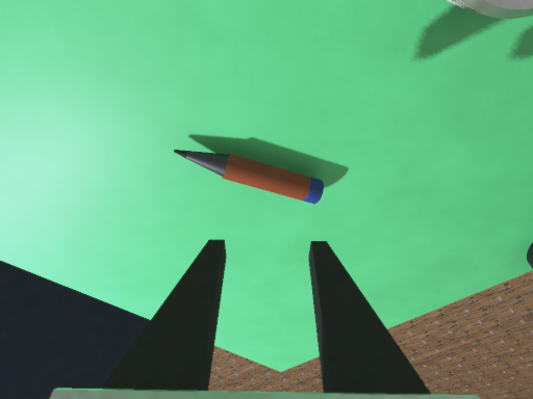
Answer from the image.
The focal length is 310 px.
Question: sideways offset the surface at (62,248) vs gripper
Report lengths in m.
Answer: left 0.186

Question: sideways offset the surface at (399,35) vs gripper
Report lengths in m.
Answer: right 0.070

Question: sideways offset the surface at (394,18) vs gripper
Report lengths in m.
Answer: right 0.065

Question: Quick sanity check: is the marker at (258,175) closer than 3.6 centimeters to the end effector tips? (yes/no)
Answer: no

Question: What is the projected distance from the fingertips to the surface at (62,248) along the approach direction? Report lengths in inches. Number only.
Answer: 3.4

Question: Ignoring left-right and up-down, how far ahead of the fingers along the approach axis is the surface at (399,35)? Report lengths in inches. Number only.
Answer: 3.5

